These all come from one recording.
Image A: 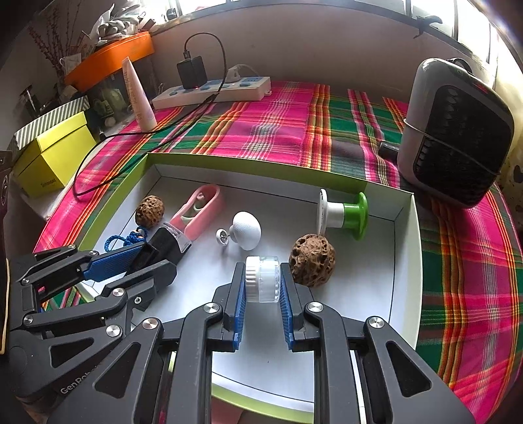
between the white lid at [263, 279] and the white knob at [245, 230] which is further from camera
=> white knob
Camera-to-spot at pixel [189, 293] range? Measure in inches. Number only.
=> 5.0
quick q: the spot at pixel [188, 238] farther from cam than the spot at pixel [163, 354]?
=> Yes
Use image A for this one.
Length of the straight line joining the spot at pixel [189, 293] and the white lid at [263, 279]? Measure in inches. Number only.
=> 2.4
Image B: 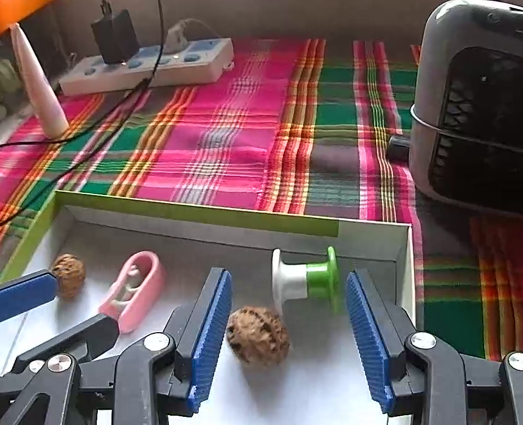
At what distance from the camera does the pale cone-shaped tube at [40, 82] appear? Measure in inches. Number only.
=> 11.4
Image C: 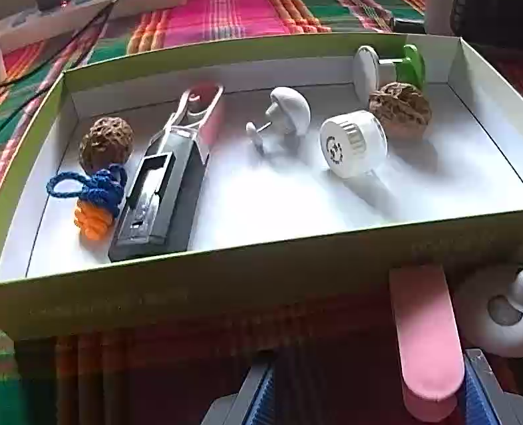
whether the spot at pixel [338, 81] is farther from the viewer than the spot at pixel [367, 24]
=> No
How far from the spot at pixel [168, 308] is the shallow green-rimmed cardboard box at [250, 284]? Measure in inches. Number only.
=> 1.2
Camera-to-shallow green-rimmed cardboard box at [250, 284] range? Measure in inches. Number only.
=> 4.9
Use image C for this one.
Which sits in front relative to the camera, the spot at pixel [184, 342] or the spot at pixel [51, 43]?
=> spot at pixel [184, 342]
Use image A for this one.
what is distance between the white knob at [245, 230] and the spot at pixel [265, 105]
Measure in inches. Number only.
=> 9.5
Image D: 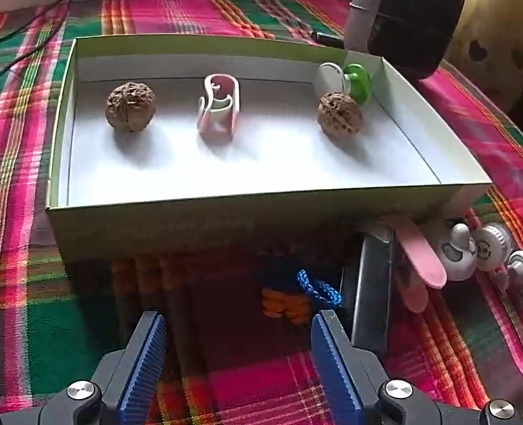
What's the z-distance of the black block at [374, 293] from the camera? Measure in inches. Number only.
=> 5.2
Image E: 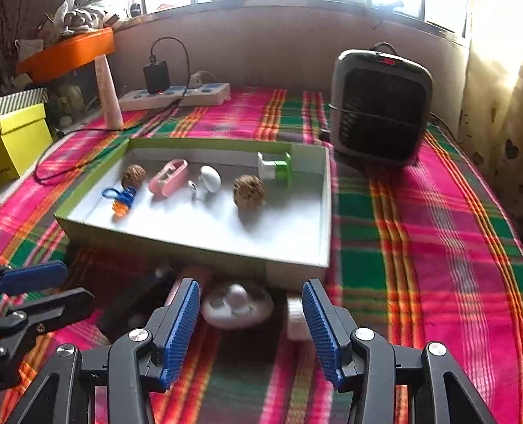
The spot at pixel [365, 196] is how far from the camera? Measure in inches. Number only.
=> 9.8
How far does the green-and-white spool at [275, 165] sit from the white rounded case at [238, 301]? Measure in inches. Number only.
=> 5.5
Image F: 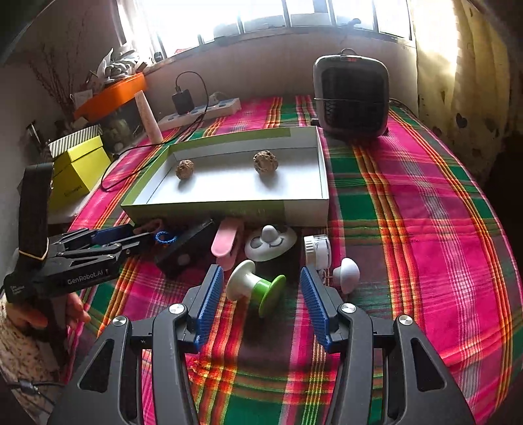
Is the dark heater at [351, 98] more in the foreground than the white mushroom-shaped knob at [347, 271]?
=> No
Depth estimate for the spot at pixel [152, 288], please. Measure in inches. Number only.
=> 6.6
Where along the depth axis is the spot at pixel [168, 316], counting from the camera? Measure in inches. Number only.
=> 2.7
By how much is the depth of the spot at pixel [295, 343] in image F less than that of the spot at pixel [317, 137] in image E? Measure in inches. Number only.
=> 8.9
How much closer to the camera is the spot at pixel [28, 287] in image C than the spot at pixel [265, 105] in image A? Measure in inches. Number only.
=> 6.5
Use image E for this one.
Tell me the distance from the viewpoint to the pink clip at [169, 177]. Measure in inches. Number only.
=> 10.1
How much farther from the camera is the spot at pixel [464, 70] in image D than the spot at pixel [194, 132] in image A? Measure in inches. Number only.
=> 17.3
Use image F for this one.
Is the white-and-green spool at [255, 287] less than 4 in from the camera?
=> No
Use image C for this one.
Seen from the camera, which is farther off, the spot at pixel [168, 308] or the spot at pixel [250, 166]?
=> spot at pixel [250, 166]
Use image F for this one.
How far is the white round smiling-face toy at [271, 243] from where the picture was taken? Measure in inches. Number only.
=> 6.1
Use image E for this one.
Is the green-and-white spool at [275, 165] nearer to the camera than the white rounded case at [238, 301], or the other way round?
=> white rounded case
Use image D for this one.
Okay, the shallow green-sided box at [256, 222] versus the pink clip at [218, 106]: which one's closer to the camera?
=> shallow green-sided box
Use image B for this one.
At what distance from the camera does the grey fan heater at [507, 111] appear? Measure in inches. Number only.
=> 5.2
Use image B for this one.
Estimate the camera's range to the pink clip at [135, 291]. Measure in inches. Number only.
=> 7.1
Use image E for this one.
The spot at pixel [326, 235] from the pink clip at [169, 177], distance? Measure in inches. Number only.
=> 6.8
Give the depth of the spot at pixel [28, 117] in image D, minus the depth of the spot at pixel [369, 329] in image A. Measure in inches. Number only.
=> 4.9
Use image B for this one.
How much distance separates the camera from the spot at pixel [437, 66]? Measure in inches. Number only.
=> 5.6
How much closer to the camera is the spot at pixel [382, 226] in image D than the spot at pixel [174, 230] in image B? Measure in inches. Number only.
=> 2.1
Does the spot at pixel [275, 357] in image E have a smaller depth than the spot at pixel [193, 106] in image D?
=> Yes
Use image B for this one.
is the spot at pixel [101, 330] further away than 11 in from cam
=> No
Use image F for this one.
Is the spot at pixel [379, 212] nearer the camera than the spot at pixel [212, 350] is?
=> No
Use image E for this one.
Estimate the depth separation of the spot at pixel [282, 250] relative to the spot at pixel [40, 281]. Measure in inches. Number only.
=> 3.0
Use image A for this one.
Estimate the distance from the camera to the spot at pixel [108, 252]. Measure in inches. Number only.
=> 4.4
